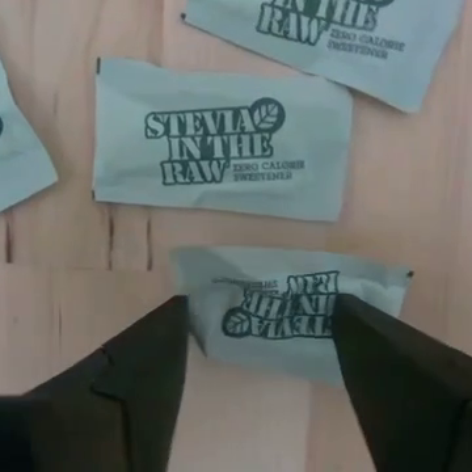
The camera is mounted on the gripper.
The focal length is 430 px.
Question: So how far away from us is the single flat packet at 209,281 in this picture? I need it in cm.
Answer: That's 10.6 cm.

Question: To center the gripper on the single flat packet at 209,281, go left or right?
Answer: left

